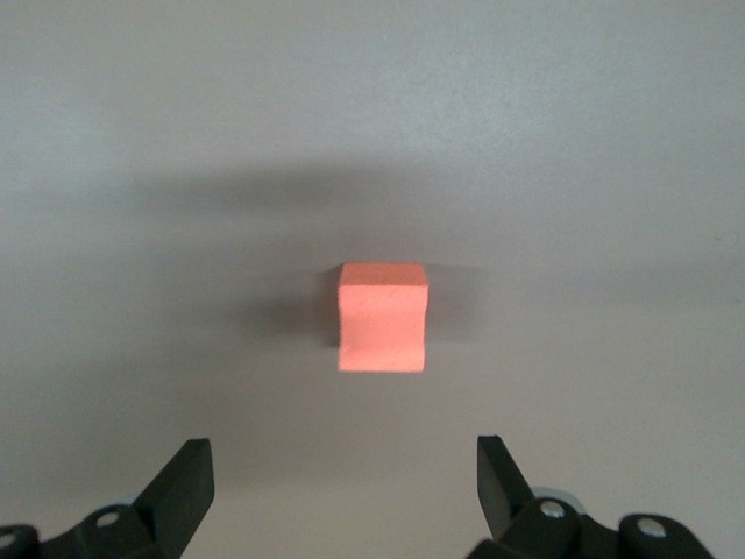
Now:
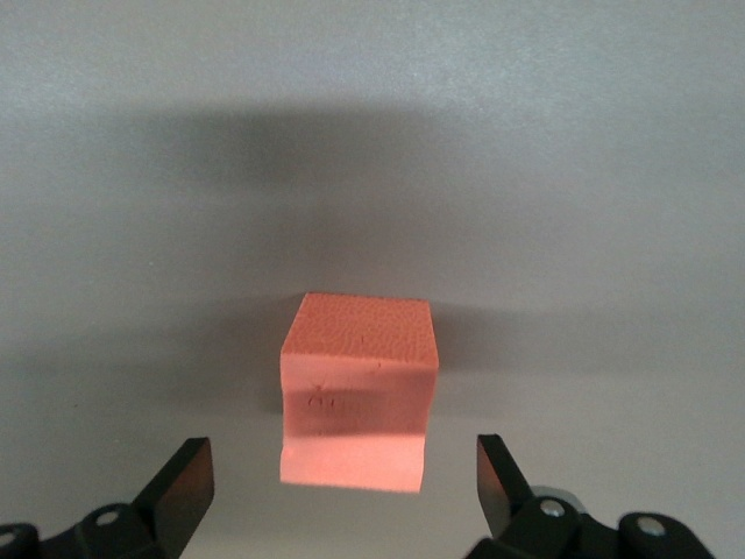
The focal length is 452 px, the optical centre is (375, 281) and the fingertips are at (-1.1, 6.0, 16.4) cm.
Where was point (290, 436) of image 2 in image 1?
[346, 336]
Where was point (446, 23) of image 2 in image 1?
[424, 100]
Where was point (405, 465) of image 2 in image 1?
[412, 355]
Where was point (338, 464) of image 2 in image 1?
[372, 358]
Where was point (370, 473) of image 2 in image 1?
[392, 360]
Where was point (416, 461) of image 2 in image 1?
[418, 353]
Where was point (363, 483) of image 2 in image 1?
[389, 367]
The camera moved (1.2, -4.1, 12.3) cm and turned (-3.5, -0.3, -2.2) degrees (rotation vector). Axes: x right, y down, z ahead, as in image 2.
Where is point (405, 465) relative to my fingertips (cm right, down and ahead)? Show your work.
Match in image 1: (412, 355)
Lens distortion: small
With the camera's turn undone = (412, 355) rotated by (3.5, 0.3, 2.2) degrees = (412, 328)
Disparity in y = 328 - 465 = -137 px
Pixels from centre = 328 - 281 = 47 px
Depth = (focal length × move down - pixels from centre × move ahead) / disparity = (452 × (-4.1) - 47 × 12.3) / (-137) = (-1853.2 - 578.1) / (-137) = -2431.3 / (-137) = 17.7 cm
Right of the camera = (x - centre x) × depth / focal length = (405 - 375) × 17.7 / 452 = 1.2 cm
Down from the camera = (y - centre y) × depth / focal length = (465 - 281) × 17.7 / 452 = 7.2 cm
From the fingertips = (right, down, depth) - fingertips = (1.2, 7.2, 17.7) - (-1.1, 6.0, 16.4) = (2.3, 1.2, 1.3) cm
Between the fingers? maybe
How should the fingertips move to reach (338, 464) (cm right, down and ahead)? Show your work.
Match in image 1: (372, 358)
Lens distortion: small
With the camera's turn undone = (372, 358) rotated by (3.5, 0.3, 2.2) degrees = (372, 330)
Disparity in y = 330 - 464 = -134 px
Pixels from centre = 330 - 281 = 49 px
Depth = (focal length × move down - pixels from centre × move ahead) / disparity = (452 × (-4.1) - 49 × 12.3) / (-134) = (-1853.2 - 602.7) / (-134) = -2455.9 / (-134) = 18.3 cm
Right of the camera = (x - centre x) × depth / focal length = (338 - 375) × 18.3 / 452 = -1.5 cm
Down from the camera = (y - centre y) × depth / focal length = (464 - 281) × 18.3 / 452 = 7.4 cm
From the fingertips = (right, down, depth) - fingertips = (-1.5, 7.4, 18.3) - (-1.1, 6.0, 16.4) = (-0.4, 1.4, 1.9) cm
Between the fingers? no
